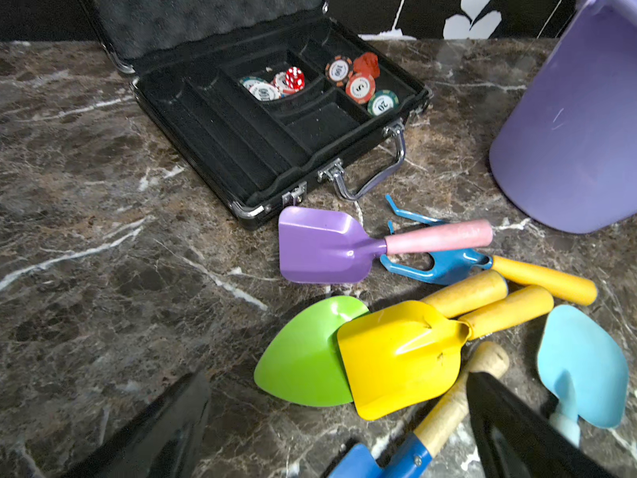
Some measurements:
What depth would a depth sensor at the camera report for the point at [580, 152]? ~231 millimeters.
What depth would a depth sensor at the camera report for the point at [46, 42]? ~349 millimeters.
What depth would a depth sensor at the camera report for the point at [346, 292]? ~238 millimeters.
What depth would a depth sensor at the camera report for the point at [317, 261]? ~238 millimeters.
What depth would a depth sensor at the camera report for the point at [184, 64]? ~299 millimeters.
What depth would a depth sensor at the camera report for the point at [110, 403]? ~187 millimeters.
